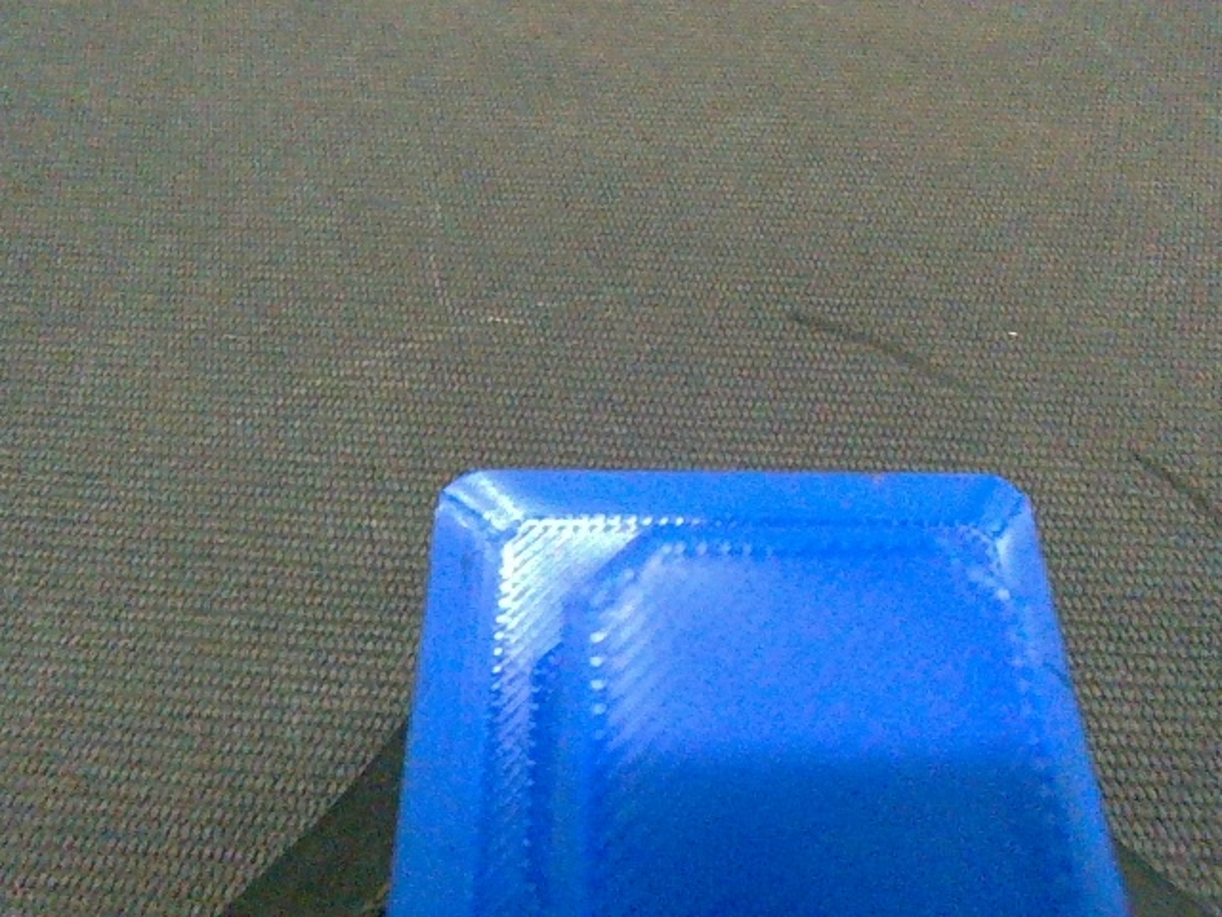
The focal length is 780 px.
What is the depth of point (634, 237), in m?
0.163
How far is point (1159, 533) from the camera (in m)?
0.130
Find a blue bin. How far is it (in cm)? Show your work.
Position in the image: (711, 692)
Edges: (417, 694), (1072, 694)
Size in pixels = 1072 − 417 = 655 px
Physical size ≈ 5.2 cm
Distance from the camera = focal length × physical size / size in pixels = 780 × 5.2 / 655 = 6.2 cm
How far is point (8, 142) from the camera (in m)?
0.176
